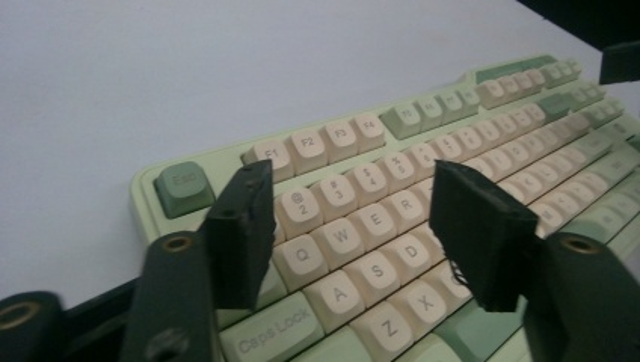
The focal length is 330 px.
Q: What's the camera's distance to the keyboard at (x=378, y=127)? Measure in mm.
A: 171
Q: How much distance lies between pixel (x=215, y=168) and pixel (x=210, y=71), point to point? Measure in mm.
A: 119
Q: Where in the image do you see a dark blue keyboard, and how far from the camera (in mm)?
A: not found
